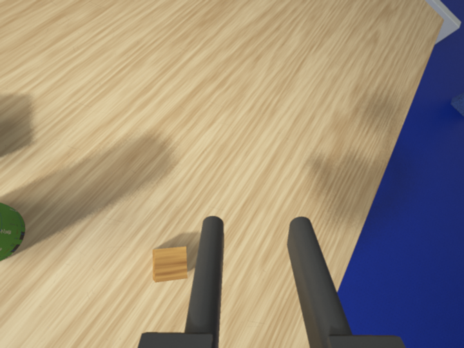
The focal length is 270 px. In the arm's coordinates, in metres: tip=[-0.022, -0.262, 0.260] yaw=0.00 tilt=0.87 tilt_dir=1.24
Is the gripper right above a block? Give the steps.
Block: at (169, 264)
Where the gripper would land if lowered straight down: (185, 243)
Offset right in the picture ≈ -0.020 m
Offset up in the picture ≈ -0.020 m
Picture right, in the arm's axes = (cos(yaw), sin(yaw)) = (cos(0.00), sin(0.00)) = (1.000, 0.000)
Picture up, in the arm's axes = (-sin(yaw), cos(yaw)) = (0.000, 1.000)
Move = offset right × picture right + offset up × picture up = -0.020 × (1.000, 0.000) + (-0.020) × (0.000, 1.000) = (-0.020, -0.020) m
New position = tip + move = (-0.022, -0.262) + (-0.020, -0.020) = (-0.042, -0.282) m
Length of the move = √((-0.020)² + (-0.020)²) = 0.028 m
Lined up (within 0.02 m)? 0.028 ≥ 0.02, so no
